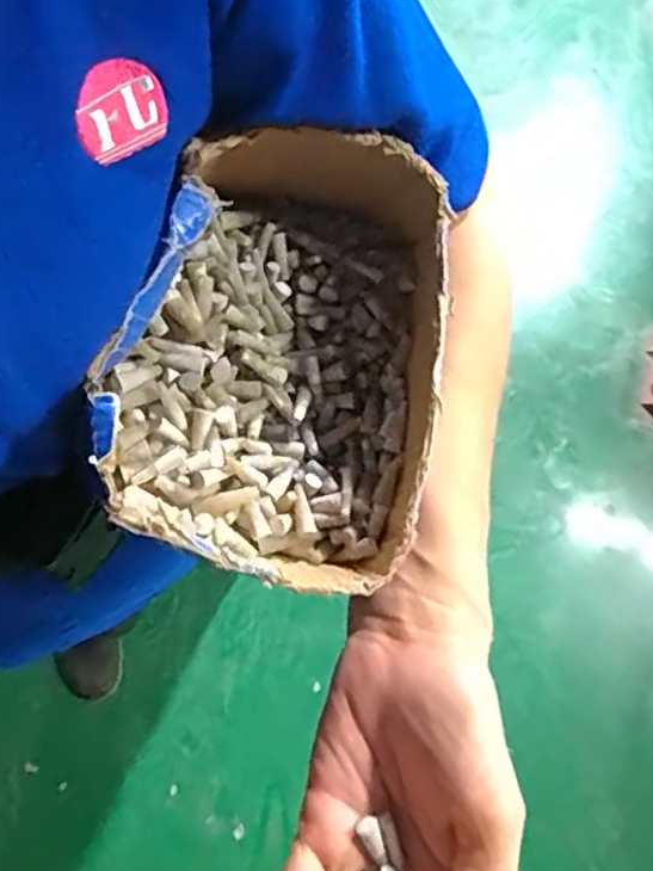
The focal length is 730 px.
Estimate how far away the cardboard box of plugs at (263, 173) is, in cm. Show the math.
Endpoints: (275, 127), (275, 585)
Physical span ≈ 17.8 cm
Span in pixels = 585 - 127 = 458 px
Depth = focal length * physical span / span in pixels = 730 * 17.8 / 458 = 28.4 cm
